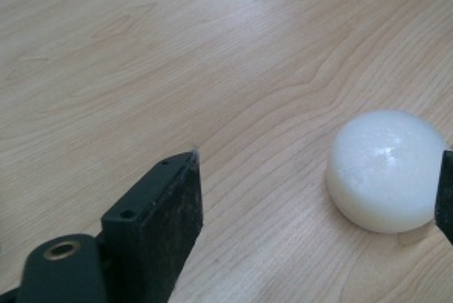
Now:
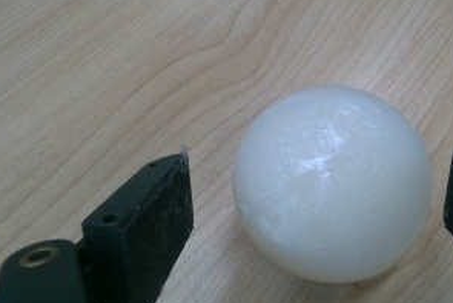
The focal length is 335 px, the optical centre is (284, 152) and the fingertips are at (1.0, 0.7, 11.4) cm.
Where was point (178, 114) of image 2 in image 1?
[278, 124]
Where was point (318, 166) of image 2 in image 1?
[386, 152]
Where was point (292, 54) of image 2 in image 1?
[357, 94]
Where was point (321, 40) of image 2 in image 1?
[377, 87]
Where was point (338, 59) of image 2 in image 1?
[389, 100]
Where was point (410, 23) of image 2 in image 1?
[438, 83]
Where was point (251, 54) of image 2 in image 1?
[328, 91]
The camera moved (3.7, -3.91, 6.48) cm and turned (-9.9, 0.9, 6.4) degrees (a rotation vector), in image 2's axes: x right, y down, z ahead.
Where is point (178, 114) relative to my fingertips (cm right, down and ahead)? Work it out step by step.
Same point in image 1: (278, 124)
Lens distortion: small
With the camera's turn undone = (278, 124) rotated by (9.9, -0.9, -6.4) degrees = (266, 66)
Disparity in x = 266 - 178 = 88 px
Pixels from centre = 266 - 284 = -18 px
Depth = (focal length * move right - pixels from centre * move ahead) / disparity = (335 * 3.7 - (-18) * 6.48) / 88 = (1239.5 - (-116.64)) / 88 = 1356.14 / 88 = 15.4 cm
Right of the camera = (x - centre x) * depth / focal length = (178 - 284) * 15.4 / 335 = -4.9 cm
Down from the camera = (y - centre y) * depth / focal length = (114 - 152) * 15.4 / 335 = -1.7 cm
From the fingertips = (right, down, depth) - fingertips = (-4.9, -1.7, 15.4) - (1.0, 0.7, 11.4) = (-5.9, -2.4, 4.0) cm
Is that point where the fingertips would close? no
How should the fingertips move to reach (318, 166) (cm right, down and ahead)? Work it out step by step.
Same point in image 1: (386, 152)
Lens distortion: small
With the camera's turn undone = (386, 152) rotated by (9.9, -0.9, -6.4) degrees = (378, 82)
Disparity in y = 82 - 166 = -84 px
Pixels from centre = 82 - 152 = -70 px
Depth = (focal length * move down - pixels from centre * move ahead) / disparity = (335 * (-3.91) - (-70) * 6.48) / (-84) = (-1309.85 - (-453.6)) / (-84) = -856.25 / (-84) = 10.2 cm
Right of the camera = (x - centre x) * depth / focal length = (318 - 284) * 10.2 / 335 = 1.0 cm
Down from the camera = (y - centre y) * depth / focal length = (166 - 152) * 10.2 / 335 = 0.4 cm
From the fingertips = (right, down, depth) - fingertips = (1.0, 0.4, 10.2) - (1.0, 0.7, 11.4) = (0.0, -0.3, -1.2) cm
Is that point where the fingertips would close? yes
